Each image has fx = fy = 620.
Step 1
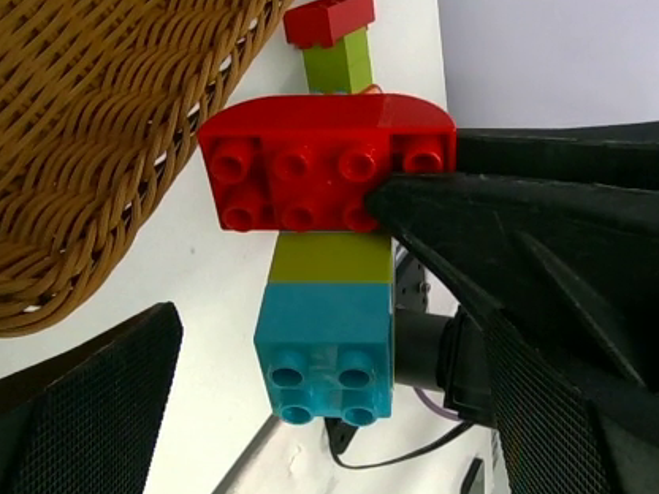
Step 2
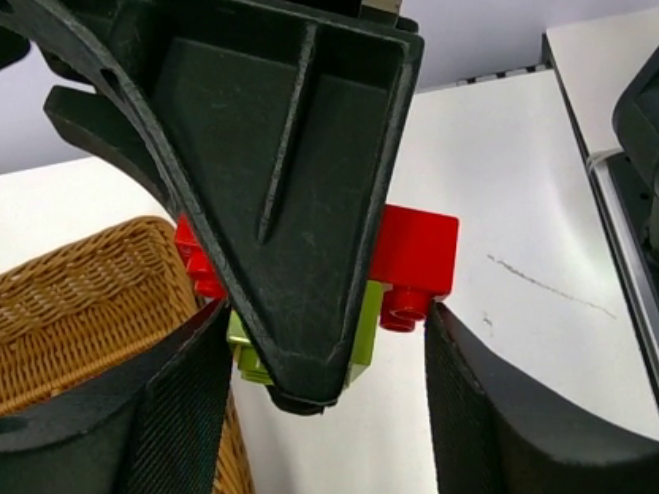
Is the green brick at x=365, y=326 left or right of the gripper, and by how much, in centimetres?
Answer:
Right by 0.9 centimetres.
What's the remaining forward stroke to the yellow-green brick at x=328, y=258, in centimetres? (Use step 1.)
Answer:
About 1.7 centimetres.
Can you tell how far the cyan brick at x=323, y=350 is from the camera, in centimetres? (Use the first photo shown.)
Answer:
About 14.1 centimetres.
